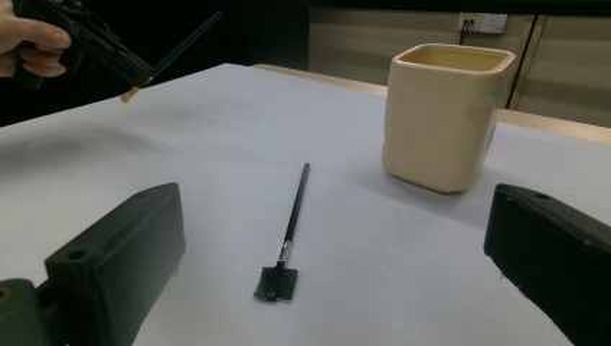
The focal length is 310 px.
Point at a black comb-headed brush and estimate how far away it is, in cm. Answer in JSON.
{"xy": [278, 277], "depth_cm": 21.0}
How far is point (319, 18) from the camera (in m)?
1.689
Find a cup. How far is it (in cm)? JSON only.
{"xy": [448, 78], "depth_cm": 22.5}
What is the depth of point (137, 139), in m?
0.407
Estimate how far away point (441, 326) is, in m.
0.179
